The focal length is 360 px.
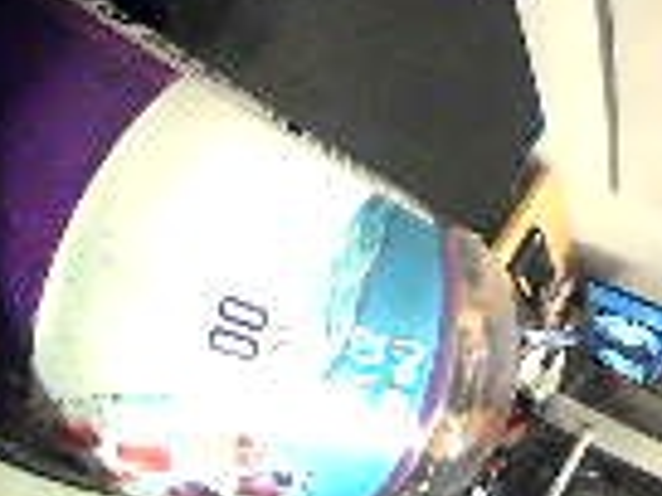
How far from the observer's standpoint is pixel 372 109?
0.429 m

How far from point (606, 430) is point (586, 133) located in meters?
1.814

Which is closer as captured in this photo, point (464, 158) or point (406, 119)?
point (406, 119)

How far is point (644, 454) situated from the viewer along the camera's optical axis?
4.311 feet

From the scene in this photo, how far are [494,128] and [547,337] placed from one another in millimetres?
501

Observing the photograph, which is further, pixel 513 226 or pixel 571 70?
pixel 513 226

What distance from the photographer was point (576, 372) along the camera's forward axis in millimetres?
1842

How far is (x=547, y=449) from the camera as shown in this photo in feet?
8.135

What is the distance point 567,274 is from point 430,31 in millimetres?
1011

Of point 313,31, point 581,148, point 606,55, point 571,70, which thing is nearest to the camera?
point 313,31

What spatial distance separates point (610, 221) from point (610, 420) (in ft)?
4.909

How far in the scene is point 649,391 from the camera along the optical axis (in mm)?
1465

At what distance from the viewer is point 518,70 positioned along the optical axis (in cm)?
54.7

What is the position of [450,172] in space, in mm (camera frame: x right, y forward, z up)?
(174, 537, 116)

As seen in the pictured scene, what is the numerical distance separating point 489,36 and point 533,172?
50.5 centimetres

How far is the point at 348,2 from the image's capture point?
1.188 ft

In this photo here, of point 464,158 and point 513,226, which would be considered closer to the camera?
point 464,158

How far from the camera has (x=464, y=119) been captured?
1.693ft

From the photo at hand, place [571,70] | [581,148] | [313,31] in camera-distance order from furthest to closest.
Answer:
[581,148], [571,70], [313,31]

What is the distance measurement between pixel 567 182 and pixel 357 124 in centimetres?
67.8

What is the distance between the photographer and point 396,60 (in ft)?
1.380

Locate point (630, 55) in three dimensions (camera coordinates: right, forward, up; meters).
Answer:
(0.449, 0.414, 0.326)

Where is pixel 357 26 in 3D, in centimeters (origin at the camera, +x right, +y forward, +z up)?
(1.2, 37.9, 24.0)
